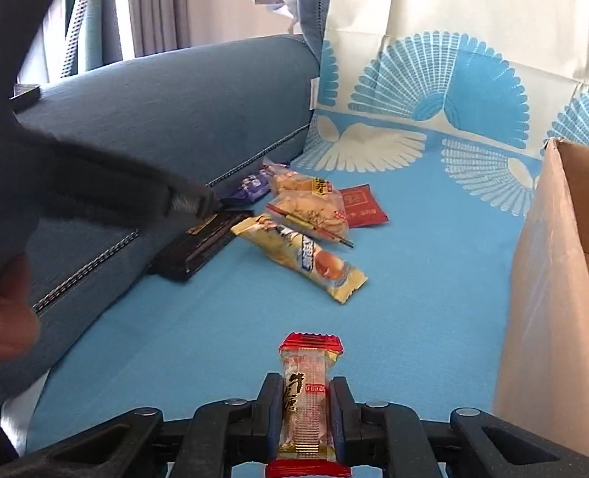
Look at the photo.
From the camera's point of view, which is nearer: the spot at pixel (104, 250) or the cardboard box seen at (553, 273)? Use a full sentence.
The nearer to the camera, of the spot at pixel (104, 250) and the cardboard box seen at (553, 273), is the cardboard box seen at (553, 273).
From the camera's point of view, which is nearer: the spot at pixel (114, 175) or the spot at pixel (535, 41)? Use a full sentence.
The nearer to the camera, of the spot at pixel (114, 175) and the spot at pixel (535, 41), is the spot at pixel (114, 175).
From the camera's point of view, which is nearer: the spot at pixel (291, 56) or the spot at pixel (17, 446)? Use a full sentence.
The nearer to the camera, of the spot at pixel (291, 56) and the spot at pixel (17, 446), is the spot at pixel (17, 446).
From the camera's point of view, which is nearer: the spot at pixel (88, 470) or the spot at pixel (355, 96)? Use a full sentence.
The nearer to the camera, of the spot at pixel (88, 470) and the spot at pixel (355, 96), is the spot at pixel (88, 470).
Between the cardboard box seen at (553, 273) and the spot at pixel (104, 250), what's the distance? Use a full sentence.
The segment joining the cardboard box seen at (553, 273) and the spot at pixel (104, 250) has a length of 0.312 m.
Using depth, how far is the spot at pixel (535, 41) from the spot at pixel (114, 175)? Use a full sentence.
distance from the spot at pixel (535, 41) to the spot at pixel (114, 175) is roughly 0.619 m
